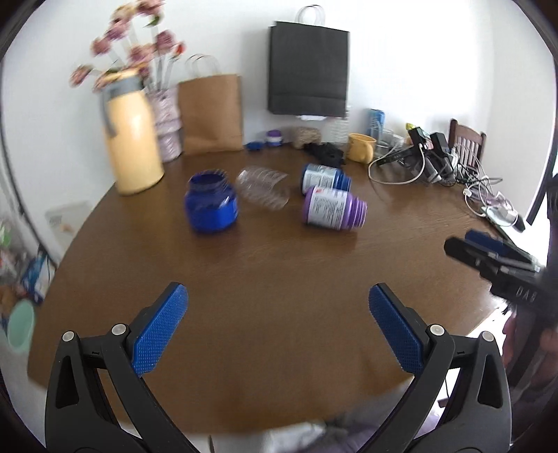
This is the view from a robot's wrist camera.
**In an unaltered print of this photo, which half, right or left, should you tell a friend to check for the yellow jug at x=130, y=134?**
left

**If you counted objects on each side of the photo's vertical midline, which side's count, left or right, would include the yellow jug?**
left

